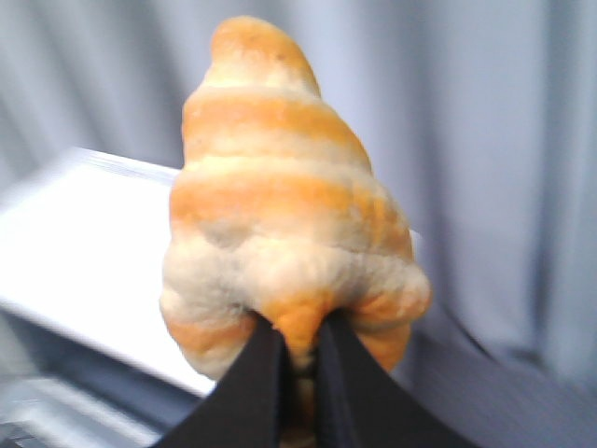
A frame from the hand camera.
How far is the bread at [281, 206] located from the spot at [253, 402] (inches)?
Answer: 1.6
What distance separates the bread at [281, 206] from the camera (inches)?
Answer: 3.9
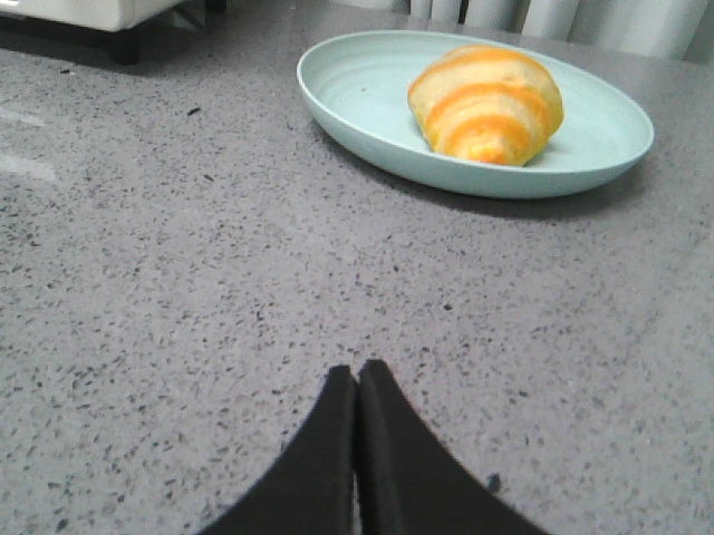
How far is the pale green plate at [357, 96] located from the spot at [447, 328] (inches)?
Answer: 8.1
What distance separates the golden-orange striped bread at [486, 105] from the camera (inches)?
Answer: 10.7
